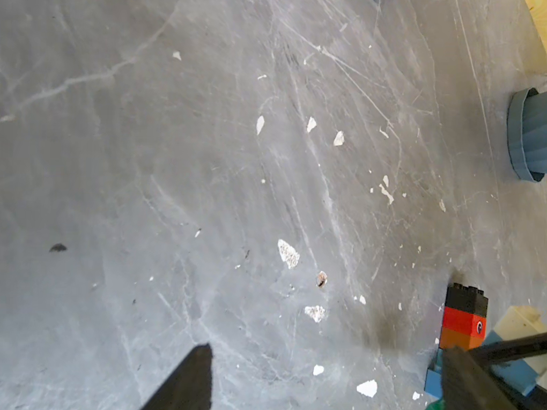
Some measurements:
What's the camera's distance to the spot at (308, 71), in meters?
It's roughly 0.244 meters from the lens.
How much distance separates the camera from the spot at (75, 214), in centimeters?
Close to 17.1 centimeters.
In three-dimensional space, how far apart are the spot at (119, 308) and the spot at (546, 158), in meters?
Estimated: 0.530 meters.
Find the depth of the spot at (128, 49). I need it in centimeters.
It's 17.8 centimeters away.
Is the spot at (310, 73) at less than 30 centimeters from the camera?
yes
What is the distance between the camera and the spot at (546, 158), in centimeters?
Somewhere near 44.8 centimeters.
